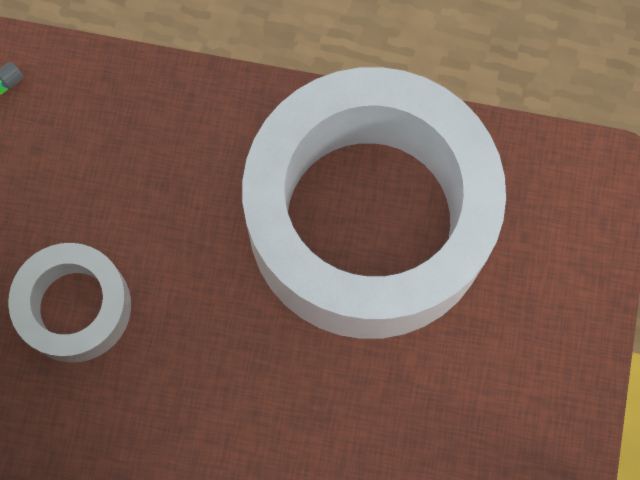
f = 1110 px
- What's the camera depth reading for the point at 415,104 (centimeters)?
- Around 48cm
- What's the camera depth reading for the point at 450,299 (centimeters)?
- Around 46cm
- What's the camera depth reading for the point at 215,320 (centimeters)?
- Around 50cm
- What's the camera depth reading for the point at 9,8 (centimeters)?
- Around 138cm
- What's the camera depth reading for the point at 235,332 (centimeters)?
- Around 50cm
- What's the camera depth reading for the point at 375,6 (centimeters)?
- Around 138cm
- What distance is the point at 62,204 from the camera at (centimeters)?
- Around 52cm
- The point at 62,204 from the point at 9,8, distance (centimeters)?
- Around 94cm
